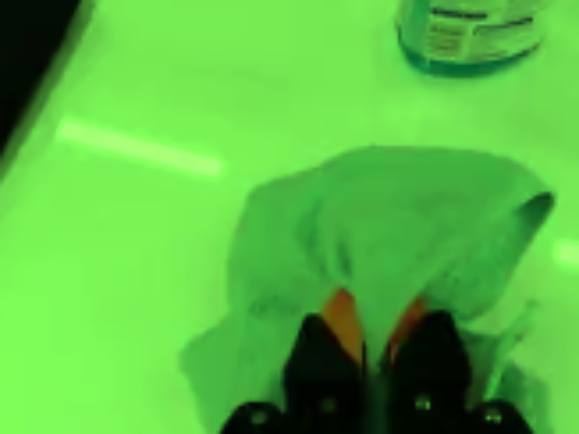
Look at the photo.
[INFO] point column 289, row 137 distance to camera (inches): 13.5
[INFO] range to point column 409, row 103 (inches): 13.3
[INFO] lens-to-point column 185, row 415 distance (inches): 11.2
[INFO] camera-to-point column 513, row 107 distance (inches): 12.8
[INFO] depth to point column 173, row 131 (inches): 14.0
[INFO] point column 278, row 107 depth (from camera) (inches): 13.9
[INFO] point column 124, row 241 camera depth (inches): 13.0
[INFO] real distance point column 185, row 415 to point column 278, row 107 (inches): 8.7
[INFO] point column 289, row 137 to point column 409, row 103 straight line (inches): 3.7
